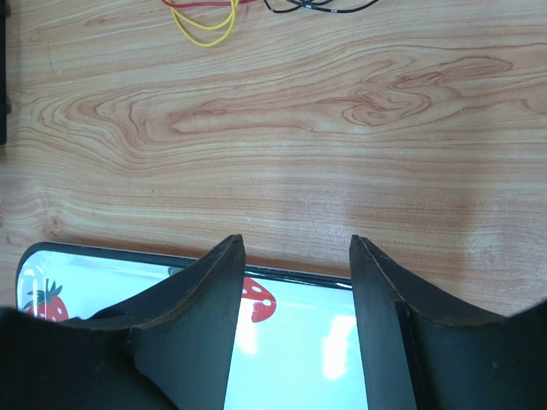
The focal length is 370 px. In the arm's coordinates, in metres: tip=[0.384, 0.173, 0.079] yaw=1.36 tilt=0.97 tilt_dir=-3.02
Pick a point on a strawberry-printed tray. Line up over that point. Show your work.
Strawberry-printed tray: at (294, 362)
Where the gripper would land: (344, 234)
Gap right in the image ≈ -0.033 m
Gap up in the image ≈ -0.078 m
Image right, in the arm's axes = (cos(yaw), sin(yaw)) = (cos(1.36), sin(1.36)) = (0.209, 0.978)
Image up, in the arm's axes = (-sin(yaw), cos(yaw)) = (-0.978, 0.209)
Move = gap right × image right + gap up × image up = -0.033 × (0.209, 0.978) + (-0.078) × (-0.978, 0.209) = (0.069, -0.049) m
New position = tip + move = (0.384, 0.173) + (0.069, -0.049) = (0.453, 0.124) m
Length of the move = √(0.069² + (-0.049)²) = 0.085 m
Lined up before the move (within 0.02 m)? 0.085 ≥ 0.02, so no
